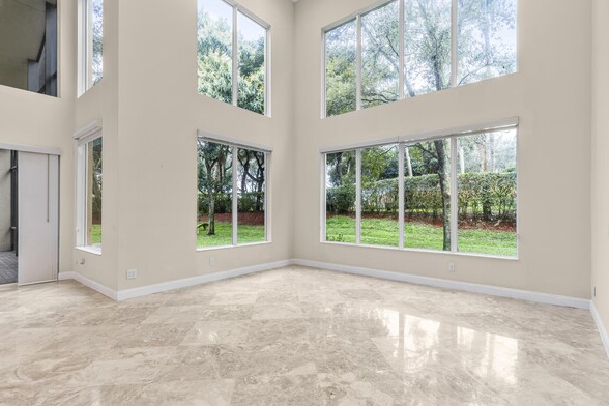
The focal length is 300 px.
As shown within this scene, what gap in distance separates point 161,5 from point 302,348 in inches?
190

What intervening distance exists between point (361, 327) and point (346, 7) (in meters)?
5.63

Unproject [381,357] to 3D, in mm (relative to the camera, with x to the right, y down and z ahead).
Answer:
(608, 1216, 2311)

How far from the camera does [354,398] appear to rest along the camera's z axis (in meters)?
1.83

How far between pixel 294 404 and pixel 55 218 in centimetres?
516

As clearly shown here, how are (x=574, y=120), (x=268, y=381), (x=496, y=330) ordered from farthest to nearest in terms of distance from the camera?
(x=574, y=120), (x=496, y=330), (x=268, y=381)

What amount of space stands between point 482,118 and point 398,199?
1708mm

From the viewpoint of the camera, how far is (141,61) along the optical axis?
13.4 feet

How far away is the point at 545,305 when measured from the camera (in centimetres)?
354

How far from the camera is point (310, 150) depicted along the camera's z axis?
20.2 ft

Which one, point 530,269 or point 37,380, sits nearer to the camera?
point 37,380

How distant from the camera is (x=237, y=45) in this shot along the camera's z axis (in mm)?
5529

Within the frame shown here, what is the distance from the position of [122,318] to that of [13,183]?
18.1 ft

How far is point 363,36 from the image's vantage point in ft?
18.4

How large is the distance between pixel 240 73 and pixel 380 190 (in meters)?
3.37

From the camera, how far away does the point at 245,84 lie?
5.69 m

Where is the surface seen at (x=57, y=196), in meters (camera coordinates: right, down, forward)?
(-4.02, -0.10, 4.95)

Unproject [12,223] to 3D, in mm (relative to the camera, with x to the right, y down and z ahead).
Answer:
(-6521, 460, 6808)

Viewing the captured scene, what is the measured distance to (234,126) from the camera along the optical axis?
17.4 feet

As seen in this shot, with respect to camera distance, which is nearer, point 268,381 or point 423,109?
point 268,381

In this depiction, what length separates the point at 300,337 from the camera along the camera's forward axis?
2.71 m

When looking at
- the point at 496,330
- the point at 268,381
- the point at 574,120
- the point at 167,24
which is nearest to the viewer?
the point at 268,381

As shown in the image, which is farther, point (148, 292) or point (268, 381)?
point (148, 292)
